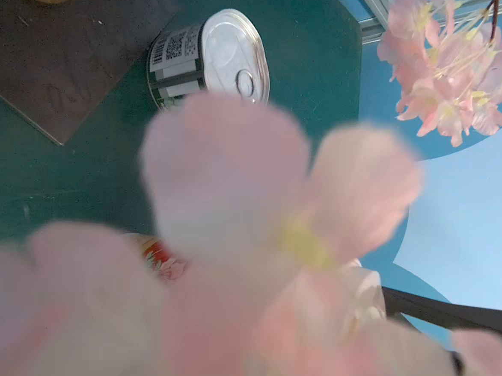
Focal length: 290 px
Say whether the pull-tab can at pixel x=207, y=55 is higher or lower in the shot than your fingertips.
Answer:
In the shot, the pull-tab can at pixel x=207, y=55 appears higher than the fingertips.
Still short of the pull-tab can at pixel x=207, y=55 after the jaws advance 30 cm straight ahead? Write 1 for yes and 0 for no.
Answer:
0
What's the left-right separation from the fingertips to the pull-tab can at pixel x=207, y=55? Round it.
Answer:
The left/right displacement of the pull-tab can at pixel x=207, y=55 relative to the tool tip is 4 cm left.
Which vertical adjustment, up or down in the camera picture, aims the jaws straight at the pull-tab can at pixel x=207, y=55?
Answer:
From the wrist cam's viewpoint, getting the tool on the pull-tab can at pixel x=207, y=55 means going up.
